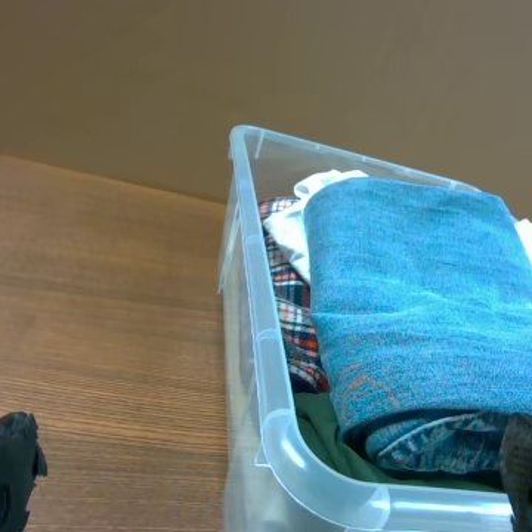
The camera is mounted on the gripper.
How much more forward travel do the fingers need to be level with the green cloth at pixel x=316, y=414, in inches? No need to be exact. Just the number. 5
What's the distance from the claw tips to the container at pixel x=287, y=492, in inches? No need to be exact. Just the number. 2
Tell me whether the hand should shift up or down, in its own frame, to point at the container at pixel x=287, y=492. down
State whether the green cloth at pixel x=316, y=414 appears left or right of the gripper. right
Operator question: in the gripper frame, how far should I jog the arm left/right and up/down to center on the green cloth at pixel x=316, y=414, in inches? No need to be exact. right: 1 / down: 4
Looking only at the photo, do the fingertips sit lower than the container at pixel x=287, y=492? no
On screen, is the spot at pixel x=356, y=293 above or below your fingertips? above
